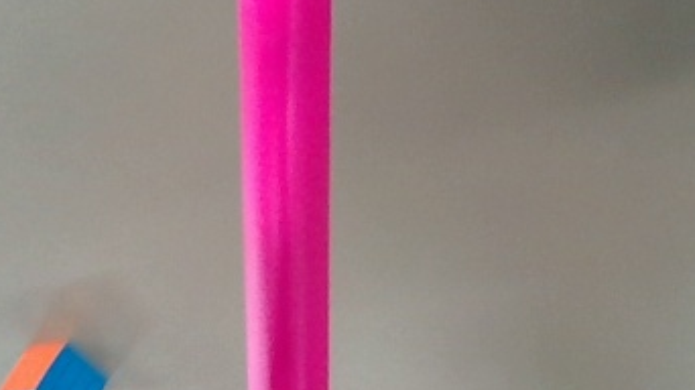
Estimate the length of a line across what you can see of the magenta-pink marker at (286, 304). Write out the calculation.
Actual size ≈ 1.4 cm
Edges: (246, 304), (328, 304)
Apparent size = 328 − 246 = 82 px
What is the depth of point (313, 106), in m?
0.119
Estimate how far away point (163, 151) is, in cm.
47.7
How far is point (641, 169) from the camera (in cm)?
38.7
